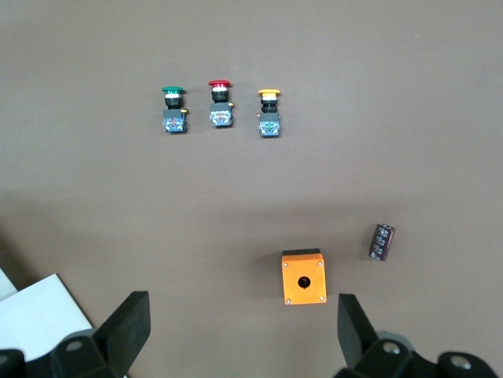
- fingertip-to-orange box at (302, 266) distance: 15.8 inches
